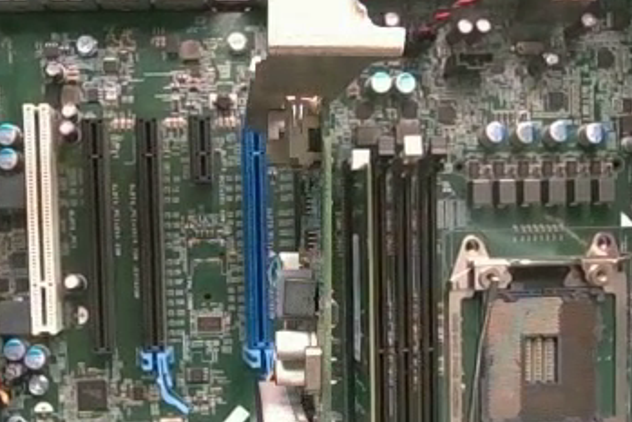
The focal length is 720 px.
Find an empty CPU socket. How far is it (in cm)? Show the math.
Position in the image: (542, 357)
Endpoints: (447, 356), (627, 352)
Size in pixels = √((627 − 447)² + (356 − 352)²) = 180 px
Actual size ≈ 7.7 cm
Depth = focal length × actual size ÷ size in pixels = 720 × 7.7 ÷ 180 = 30.8 cm
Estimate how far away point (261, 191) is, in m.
0.275
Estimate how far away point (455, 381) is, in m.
0.290
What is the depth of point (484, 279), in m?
0.284
